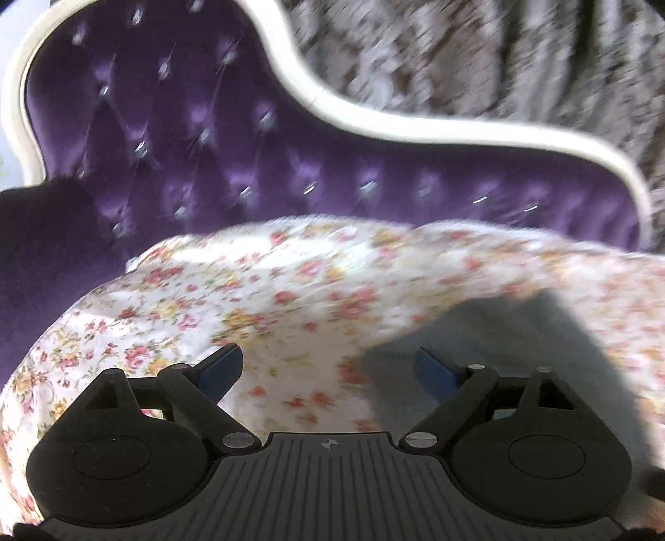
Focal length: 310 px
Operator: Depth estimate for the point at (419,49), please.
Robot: Approx. 393 mm.
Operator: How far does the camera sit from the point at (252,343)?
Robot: Approx. 248 mm.
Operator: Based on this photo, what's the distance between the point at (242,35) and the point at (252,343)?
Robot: Approx. 430 mm.
